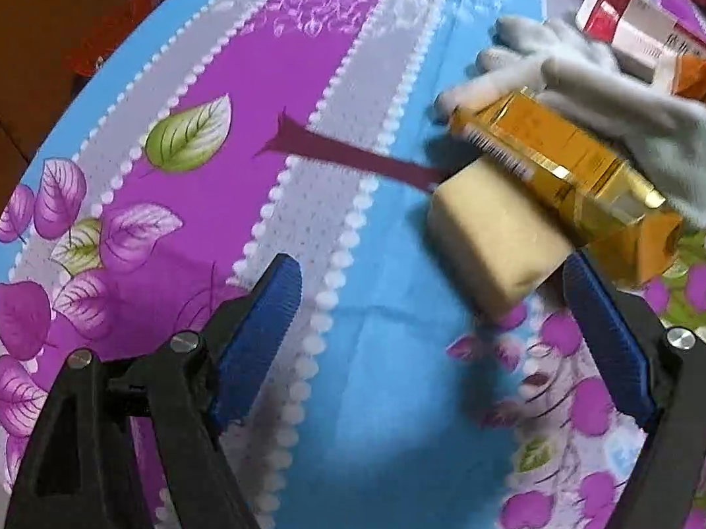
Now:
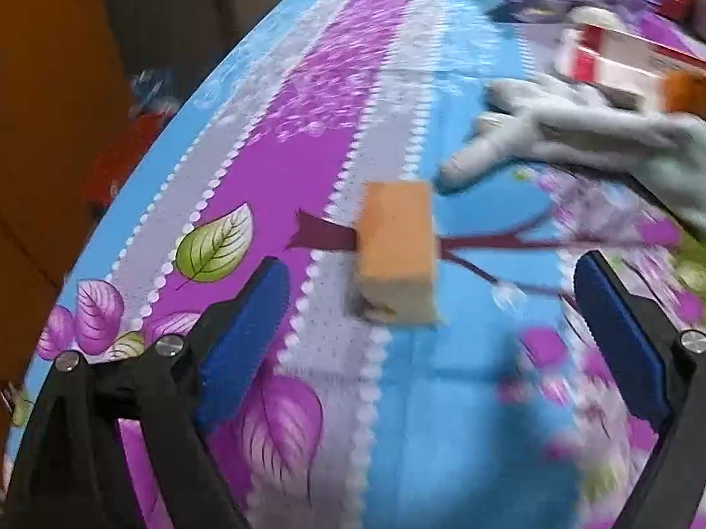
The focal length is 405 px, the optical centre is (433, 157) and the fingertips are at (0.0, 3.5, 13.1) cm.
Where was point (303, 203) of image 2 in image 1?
[287, 105]
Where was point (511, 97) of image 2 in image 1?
[523, 37]
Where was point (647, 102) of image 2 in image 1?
[658, 77]
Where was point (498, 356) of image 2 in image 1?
[457, 308]
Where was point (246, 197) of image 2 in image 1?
[229, 89]
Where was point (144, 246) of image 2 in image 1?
[115, 127]
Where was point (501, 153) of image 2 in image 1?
[502, 93]
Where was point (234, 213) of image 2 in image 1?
[213, 104]
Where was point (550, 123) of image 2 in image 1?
[558, 73]
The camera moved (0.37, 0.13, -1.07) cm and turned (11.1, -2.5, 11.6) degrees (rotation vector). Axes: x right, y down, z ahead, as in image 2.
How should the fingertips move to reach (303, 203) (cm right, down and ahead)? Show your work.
In image 1: (287, 105)
Lens distortion: small
Without the rotation = (287, 105) rotated by (-11.1, 2.5, -11.6) degrees = (307, 212)
Shift in y = 212 - 203 = 9 px, too small to triangulate
Estimated depth ≈ 19.8 cm
Right of the camera ≈ -6.6 cm
Down from the camera ≈ 2.3 cm
Offset = (right, down, depth) - fingertips = (-6.6, 2.3, 19.8) - (0.0, 3.5, 13.1) = (-6.6, -1.2, 6.7) cm
Between the fingers? no
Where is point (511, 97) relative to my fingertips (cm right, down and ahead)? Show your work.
In image 1: (523, 37)
Lens distortion: small
Without the rotation = (523, 37) rotated by (-11.1, 2.5, -11.6) degrees = (520, 101)
Shift in x = 520 - 511 = 9 px, too small to triangulate
Estimated depth ≈ 23.6 cm
Right of the camera = (x - centre x) * depth / focal length = (511 - 433) * 23.6 / 405 = 4.5 cm
Down from the camera = (y - centre y) * depth / focal length = (97 - 157) * 23.6 / 405 = -3.5 cm
Offset = (right, down, depth) - fingertips = (4.5, -3.5, 23.6) - (0.0, 3.5, 13.1) = (4.5, -7.0, 10.5) cm
Between the fingers? no
